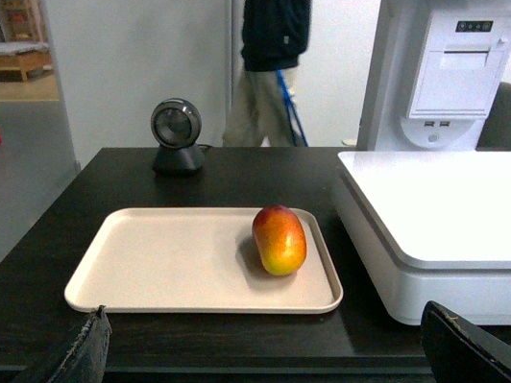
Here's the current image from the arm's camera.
**Question:** Is the dark red mango at pixel (x=278, y=239) leftward or rightward of the gripper? Answer in a sentence.
**Answer:** Horizontally, the dark red mango at pixel (x=278, y=239) is offset from the gripper to the right.

**Question:** Teleop check — nudging the hand 9in forward, would it still be short of the beige tray at pixel (x=163, y=263)? Reply YES or NO.
**Answer:** YES

**Question:** What's the forward offset of the dark red mango at pixel (x=278, y=239) from the fingertips along the tool axis, in inches? Answer in a sentence.
**Answer:** For the fingertips to be even with the dark red mango at pixel (x=278, y=239), the arm must advance 11.8in.

**Question:** what's the side-to-side gap from the fingers to the beige tray at pixel (x=163, y=263)
(in inches) Answer in a sentence.
**Answer:** I need to move sideways to line up with the beige tray at pixel (x=163, y=263), and the move is 3.5in left.

